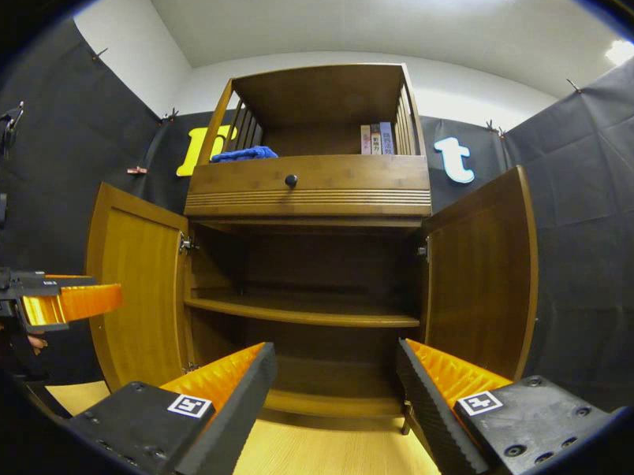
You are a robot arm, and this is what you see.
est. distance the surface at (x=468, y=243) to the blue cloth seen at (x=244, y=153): 21.8 inches
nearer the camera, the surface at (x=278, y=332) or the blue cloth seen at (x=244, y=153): the blue cloth seen at (x=244, y=153)
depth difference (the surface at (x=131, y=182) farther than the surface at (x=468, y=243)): 25.7 inches
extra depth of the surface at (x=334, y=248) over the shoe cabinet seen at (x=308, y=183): 12.7 inches
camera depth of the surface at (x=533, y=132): 30.8 inches
